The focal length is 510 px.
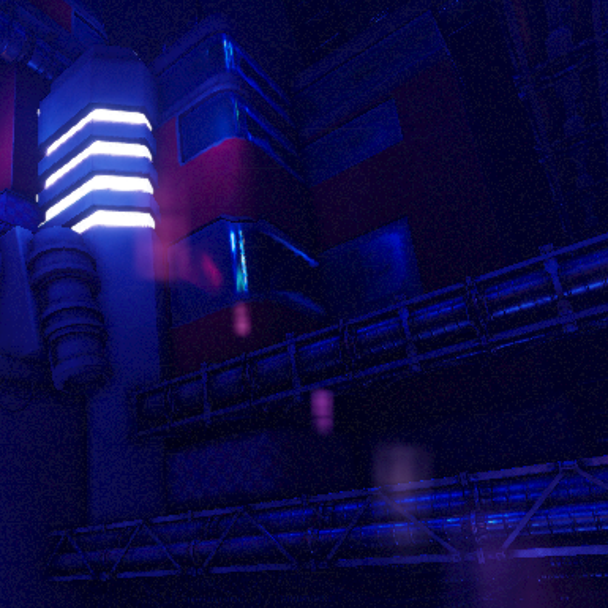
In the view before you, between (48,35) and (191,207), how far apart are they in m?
21.2

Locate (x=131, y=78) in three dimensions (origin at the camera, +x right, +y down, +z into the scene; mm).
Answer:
(-11522, -14742, 34774)

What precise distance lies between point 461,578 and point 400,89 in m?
29.2

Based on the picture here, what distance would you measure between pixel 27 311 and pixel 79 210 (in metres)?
9.32

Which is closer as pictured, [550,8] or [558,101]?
[550,8]

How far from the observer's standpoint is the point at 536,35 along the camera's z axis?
18220 mm

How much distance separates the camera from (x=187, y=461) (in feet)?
80.6

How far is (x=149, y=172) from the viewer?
32.3 metres

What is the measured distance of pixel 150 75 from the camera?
35.9m

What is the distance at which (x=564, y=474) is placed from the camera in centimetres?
1198

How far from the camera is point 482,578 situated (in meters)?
13.4

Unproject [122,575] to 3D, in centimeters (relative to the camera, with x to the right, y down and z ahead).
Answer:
(-725, 1085, 1869)

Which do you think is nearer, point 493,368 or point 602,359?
point 493,368

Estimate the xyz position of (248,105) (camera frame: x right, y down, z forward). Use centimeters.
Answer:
(-356, -1220, 3299)

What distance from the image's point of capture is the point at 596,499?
1240cm

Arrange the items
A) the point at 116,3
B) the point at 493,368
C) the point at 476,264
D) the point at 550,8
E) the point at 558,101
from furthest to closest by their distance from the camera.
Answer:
1. the point at 116,3
2. the point at 476,264
3. the point at 493,368
4. the point at 558,101
5. the point at 550,8

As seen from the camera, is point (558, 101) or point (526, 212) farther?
point (526, 212)

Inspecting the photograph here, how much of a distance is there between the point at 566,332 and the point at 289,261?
17.6m

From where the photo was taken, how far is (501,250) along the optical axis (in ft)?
91.9

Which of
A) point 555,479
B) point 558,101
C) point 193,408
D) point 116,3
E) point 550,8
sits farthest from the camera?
point 116,3

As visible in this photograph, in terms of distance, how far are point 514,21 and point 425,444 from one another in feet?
61.1

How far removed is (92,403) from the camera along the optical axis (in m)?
25.7

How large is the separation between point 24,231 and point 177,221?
8.37 m
